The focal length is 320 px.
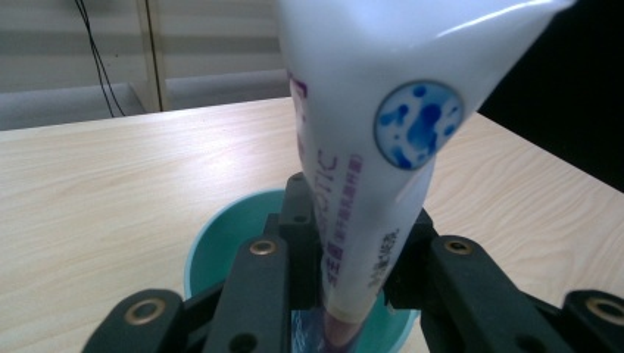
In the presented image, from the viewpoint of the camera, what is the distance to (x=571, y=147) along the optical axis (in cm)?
96.5

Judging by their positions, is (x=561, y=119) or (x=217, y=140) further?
(x=561, y=119)

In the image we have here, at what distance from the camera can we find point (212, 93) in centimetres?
167.7

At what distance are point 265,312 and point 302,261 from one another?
27mm

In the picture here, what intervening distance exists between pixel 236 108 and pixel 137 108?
1269mm

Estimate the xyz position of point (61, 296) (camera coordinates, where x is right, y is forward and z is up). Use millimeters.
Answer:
(-154, 194, -73)

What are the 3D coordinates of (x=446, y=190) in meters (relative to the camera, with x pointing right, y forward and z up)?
(0.147, 0.349, -0.015)

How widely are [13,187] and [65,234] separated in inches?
2.90

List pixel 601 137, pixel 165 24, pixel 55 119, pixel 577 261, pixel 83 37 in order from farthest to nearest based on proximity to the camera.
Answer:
pixel 55 119 → pixel 165 24 → pixel 83 37 → pixel 601 137 → pixel 577 261

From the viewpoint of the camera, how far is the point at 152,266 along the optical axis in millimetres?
220

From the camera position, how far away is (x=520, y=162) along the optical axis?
0.426m

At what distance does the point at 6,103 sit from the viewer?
4.119ft

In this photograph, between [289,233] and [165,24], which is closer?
[289,233]

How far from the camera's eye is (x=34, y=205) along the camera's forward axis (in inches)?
9.57

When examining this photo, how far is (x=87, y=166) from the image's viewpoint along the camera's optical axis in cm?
28.4

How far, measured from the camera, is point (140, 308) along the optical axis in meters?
0.056

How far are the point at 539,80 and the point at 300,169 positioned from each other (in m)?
1.005

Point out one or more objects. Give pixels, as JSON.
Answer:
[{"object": "white toothpaste tube", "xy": [368, 147]}]
